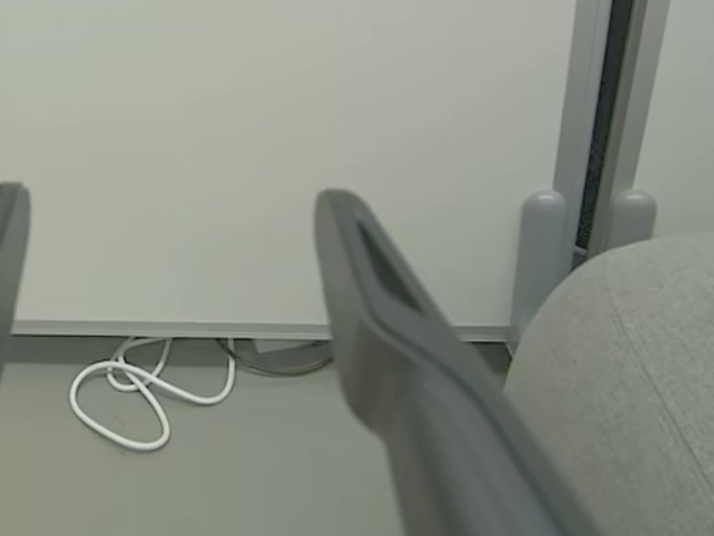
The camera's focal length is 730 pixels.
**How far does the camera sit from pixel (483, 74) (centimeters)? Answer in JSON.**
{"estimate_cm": 69.6}

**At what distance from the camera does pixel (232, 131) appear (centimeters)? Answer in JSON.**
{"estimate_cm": 70.6}

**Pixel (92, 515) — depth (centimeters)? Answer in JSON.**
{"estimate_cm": 69.9}

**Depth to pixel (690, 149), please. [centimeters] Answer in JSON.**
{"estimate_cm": 75.3}

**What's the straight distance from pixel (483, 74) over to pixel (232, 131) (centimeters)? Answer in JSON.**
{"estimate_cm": 23.9}

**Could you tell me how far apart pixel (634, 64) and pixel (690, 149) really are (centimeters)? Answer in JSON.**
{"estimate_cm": 10.6}

